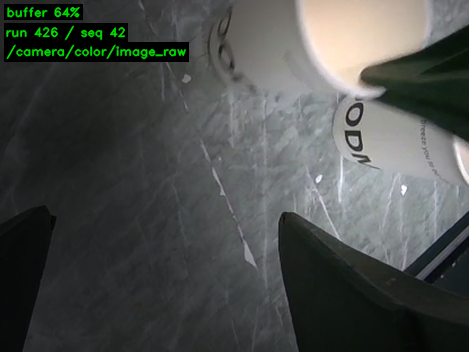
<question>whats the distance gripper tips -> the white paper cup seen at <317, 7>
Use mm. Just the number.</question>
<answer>190</answer>
